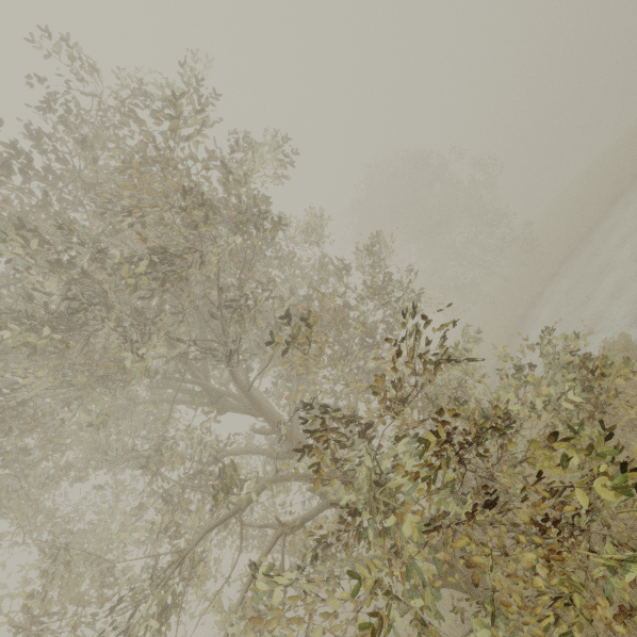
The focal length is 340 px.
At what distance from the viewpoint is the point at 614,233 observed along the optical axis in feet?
65.8

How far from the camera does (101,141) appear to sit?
5621 mm

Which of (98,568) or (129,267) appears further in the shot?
(98,568)

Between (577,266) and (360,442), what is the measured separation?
70.2 ft

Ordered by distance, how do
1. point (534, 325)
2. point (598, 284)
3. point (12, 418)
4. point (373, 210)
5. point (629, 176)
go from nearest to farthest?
1. point (12, 418)
2. point (598, 284)
3. point (534, 325)
4. point (629, 176)
5. point (373, 210)

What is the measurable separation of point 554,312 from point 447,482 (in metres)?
21.2

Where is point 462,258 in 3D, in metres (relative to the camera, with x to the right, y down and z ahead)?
(12.65, -5.28, 29.80)

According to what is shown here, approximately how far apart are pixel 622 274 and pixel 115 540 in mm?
21605

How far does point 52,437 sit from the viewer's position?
559 cm

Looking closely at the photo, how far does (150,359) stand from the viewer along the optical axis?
441 cm

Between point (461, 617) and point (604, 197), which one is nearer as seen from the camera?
point (461, 617)

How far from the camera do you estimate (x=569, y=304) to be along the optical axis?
745 inches

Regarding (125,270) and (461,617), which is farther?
(125,270)

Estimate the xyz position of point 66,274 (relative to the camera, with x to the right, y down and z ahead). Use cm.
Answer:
(-315, -55, 427)

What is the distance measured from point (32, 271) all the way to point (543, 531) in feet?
24.8

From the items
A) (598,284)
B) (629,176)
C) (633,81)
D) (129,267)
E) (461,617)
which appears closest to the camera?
(461,617)

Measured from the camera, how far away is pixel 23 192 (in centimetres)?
600

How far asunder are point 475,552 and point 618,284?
1771 centimetres

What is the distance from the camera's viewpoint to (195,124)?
456cm

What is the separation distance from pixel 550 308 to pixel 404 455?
819 inches

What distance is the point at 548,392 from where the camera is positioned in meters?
5.16

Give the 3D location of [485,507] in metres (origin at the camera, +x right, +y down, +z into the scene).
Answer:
(1.41, 1.60, 2.88)

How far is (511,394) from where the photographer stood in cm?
544
